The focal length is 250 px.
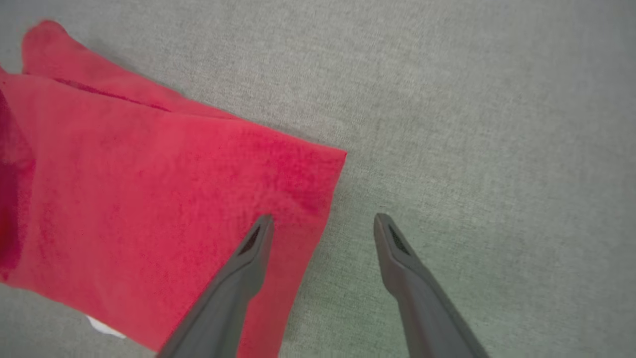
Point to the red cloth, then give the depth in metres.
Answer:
(149, 208), 0.125 metres

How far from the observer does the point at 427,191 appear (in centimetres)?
14.6

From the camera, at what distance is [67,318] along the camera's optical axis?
150mm

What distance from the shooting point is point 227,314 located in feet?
0.207

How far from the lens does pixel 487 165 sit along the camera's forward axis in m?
0.149

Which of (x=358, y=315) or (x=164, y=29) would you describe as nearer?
(x=358, y=315)

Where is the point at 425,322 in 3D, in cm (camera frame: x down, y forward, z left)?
(3.6, 6.0, -2.7)

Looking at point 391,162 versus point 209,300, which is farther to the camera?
point 391,162

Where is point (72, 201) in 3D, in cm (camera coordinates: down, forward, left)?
(1.3, 12.7, 13.4)

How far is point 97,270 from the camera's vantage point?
0.123 m

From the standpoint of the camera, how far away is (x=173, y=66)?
16.7 centimetres

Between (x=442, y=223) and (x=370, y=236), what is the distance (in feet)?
0.143

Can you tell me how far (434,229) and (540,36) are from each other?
177mm

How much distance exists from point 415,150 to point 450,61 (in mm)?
73

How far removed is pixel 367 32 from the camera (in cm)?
17.3

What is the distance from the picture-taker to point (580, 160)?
15.1 centimetres

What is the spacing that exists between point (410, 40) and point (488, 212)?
0.127m
